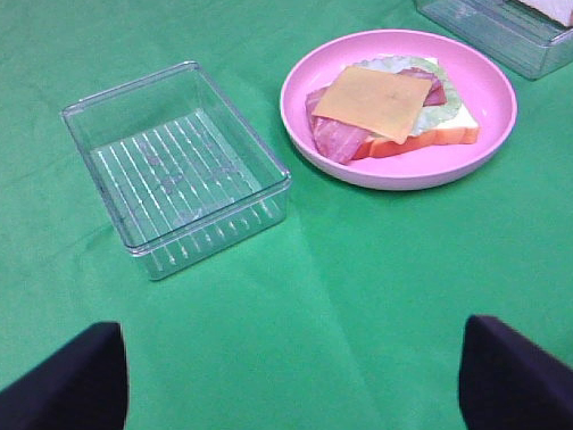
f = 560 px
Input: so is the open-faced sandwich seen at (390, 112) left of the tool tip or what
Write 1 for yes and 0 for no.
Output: 0
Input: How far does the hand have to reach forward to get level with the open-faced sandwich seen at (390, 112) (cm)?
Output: approximately 39.4 cm
